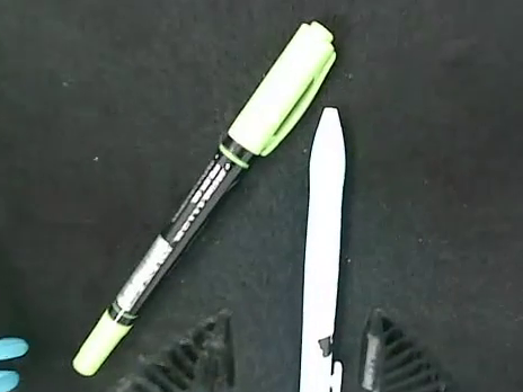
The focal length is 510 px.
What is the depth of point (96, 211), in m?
0.17
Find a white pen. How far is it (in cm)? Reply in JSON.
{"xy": [319, 390], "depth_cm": 18.7}
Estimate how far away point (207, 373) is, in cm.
11.6
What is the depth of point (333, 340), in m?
0.18
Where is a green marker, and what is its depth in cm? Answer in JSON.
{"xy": [290, 86], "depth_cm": 15.0}
